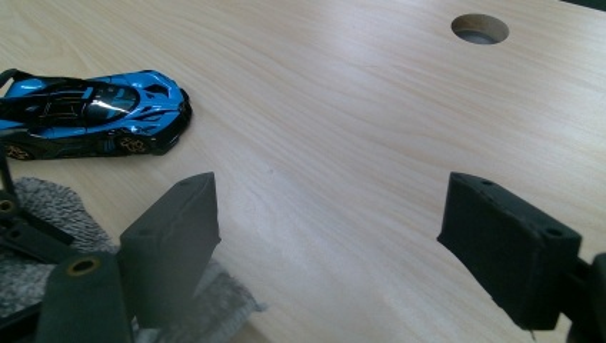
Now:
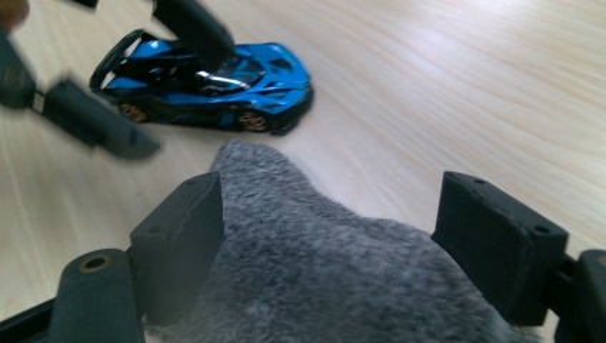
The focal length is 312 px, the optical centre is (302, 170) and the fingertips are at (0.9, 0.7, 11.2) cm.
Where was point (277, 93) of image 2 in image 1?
[153, 116]
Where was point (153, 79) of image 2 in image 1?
[29, 117]
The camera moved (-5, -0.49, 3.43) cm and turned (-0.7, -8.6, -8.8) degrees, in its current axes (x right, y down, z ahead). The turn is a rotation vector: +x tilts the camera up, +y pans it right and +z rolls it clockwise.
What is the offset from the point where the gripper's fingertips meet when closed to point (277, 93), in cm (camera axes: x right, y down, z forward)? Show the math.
Same point in image 1: (153, 116)
Lens distortion: small
Without the rotation = (153, 116) rotated by (0.7, 8.6, 8.8) degrees = (216, 98)
Disparity in x = 216 - 277 = -61 px
Pixels from centre = 216 - 302 = -86 px
Depth = (focal length · move right - pixels from centre · move ahead) / disparity = (312 · (-5) - (-86) · 3.43) / (-61) = (-1560 - (-294.98)) / (-61) = -1265.02 / (-61) = 20.7 cm
Right of the camera = (x - centre x) · depth / focal length = (277 - 302) · 20.7 / 312 = -1.7 cm
Down from the camera = (y - centre y) · depth / focal length = (93 - 170) · 20.7 / 312 = -5.1 cm
Offset = (right, down, depth) - fingertips = (-1.7, -5.1, 20.7) - (0.9, 0.7, 11.2) = (-2.6, -5.8, 9.5) cm
Would closing now pinch that exact spot? no
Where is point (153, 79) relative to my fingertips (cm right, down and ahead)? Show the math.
Same point in image 1: (29, 117)
Lens distortion: small
Without the rotation = (29, 117) rotated by (0.7, 8.6, 8.8) degrees = (112, 85)
Disparity in x = 112 - 153 = -41 px
Pixels from centre = 112 - 302 = -190 px
Depth = (focal length · move right - pixels from centre · move ahead) / disparity = (312 · (-5) - (-190) · 3.43) / (-41) = (-1560 - (-651.7)) / (-41) = -908.3 / (-41) = 22.2 cm
Right of the camera ≈ -10.6 cm
Down from the camera ≈ -6.6 cm
Offset = (right, down, depth) - fingertips = (-10.6, -6.6, 22.2) - (0.9, 0.7, 11.2) = (-11.5, -7.3, 11.0) cm
Would closing now pinch that exact spot? no
